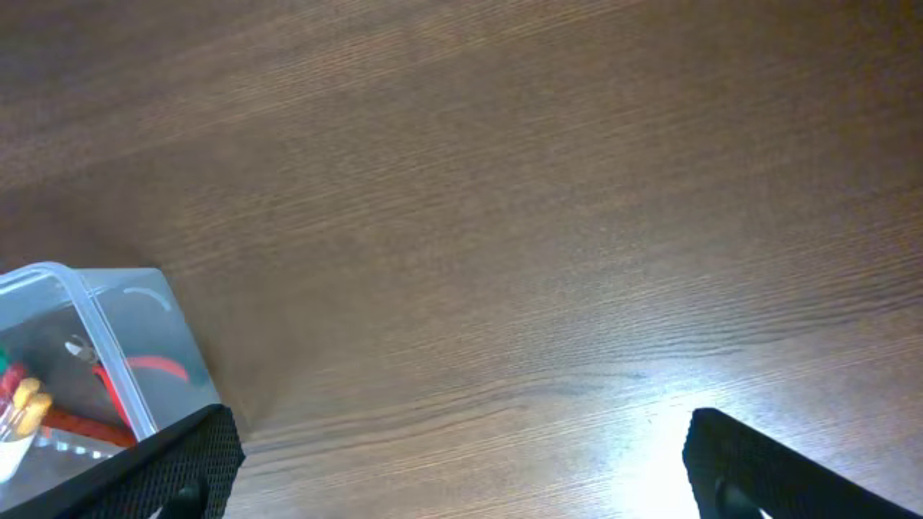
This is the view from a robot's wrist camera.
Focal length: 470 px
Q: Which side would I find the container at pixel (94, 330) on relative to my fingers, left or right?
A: Confirmed: left.
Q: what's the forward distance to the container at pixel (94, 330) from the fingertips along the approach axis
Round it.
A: Roughly 15 centimetres ahead of the tips.
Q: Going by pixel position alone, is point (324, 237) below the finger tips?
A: No.
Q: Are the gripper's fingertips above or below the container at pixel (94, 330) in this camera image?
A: In the camera image, the gripper's fingertips are below the container at pixel (94, 330).
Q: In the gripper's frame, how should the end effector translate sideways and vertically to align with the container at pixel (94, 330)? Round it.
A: Move the gripper 21 centimetres left and 8 centimetres down.
